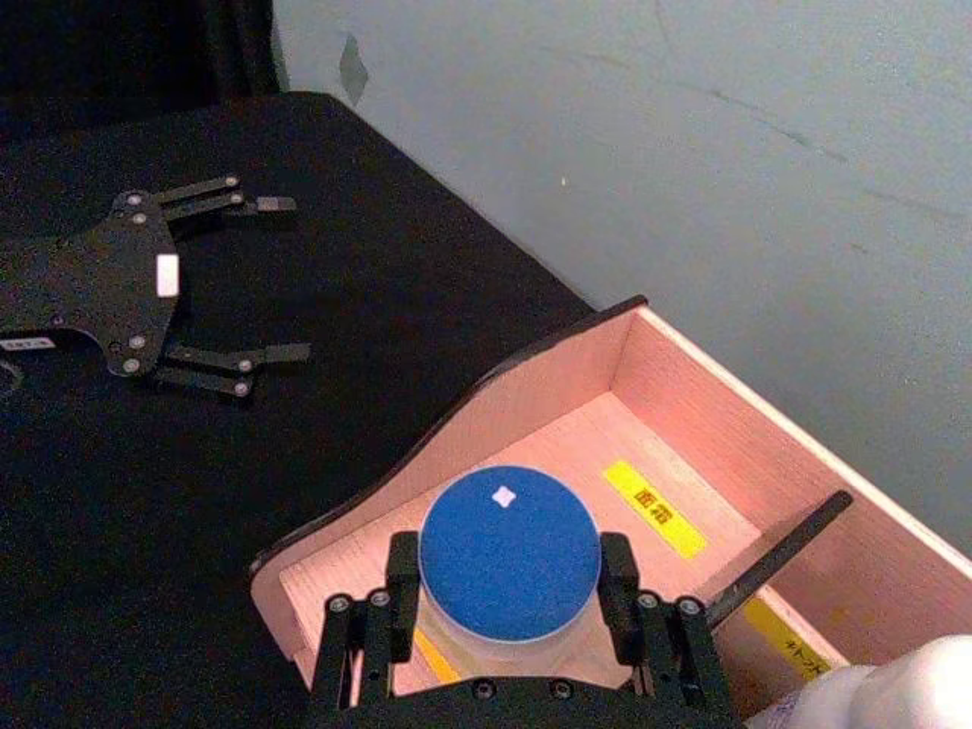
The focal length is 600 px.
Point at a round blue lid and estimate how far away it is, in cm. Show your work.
Position in the image: (509, 561)
Endpoints: (421, 554), (599, 554)
Apparent size = 599 - 421 = 178 px
Physical size ≈ 4.6 cm
Depth = focal length · physical size / apparent size = 600 · 4.6 / 178 = 15.5 cm
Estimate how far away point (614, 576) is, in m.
0.14
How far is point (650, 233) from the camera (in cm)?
39.8
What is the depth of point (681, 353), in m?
0.24
